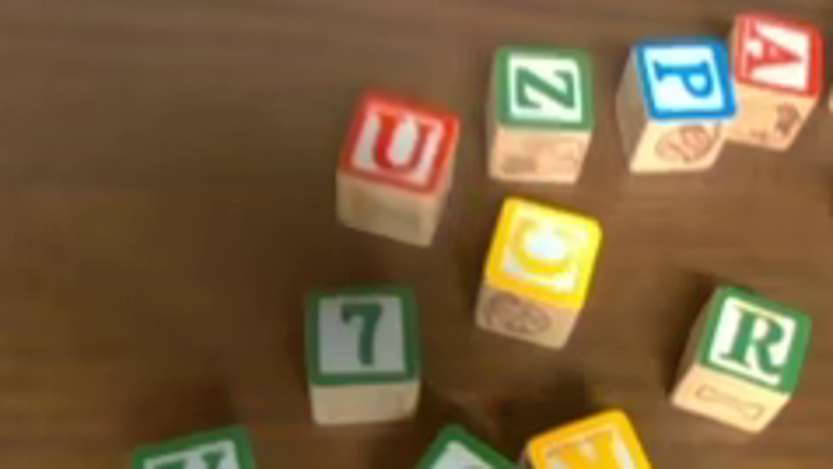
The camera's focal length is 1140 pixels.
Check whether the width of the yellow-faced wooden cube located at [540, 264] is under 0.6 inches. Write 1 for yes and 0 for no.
0
